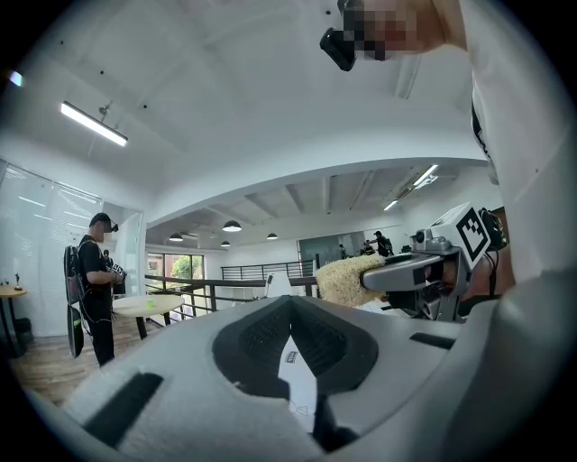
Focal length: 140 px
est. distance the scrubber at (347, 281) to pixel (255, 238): 7.94 m
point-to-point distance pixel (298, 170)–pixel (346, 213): 6.30 m
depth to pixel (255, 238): 7.82 m
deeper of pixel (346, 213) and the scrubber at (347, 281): Pixel (346, 213)
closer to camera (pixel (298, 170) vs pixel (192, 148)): Pixel (298, 170)
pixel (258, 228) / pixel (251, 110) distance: 6.36 m
